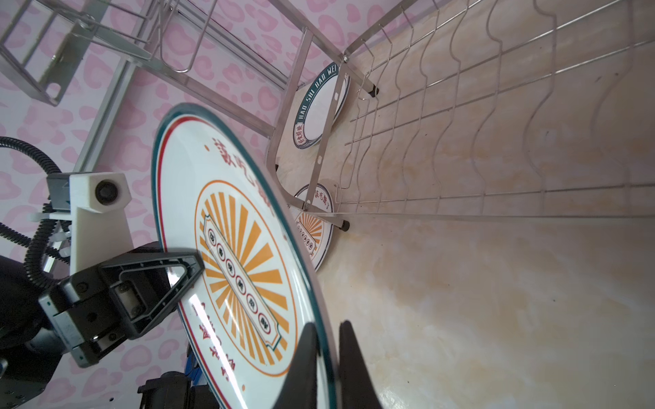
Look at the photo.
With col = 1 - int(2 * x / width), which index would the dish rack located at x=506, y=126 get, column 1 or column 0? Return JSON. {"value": "column 0"}
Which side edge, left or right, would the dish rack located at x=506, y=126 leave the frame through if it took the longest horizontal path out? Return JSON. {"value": "left"}
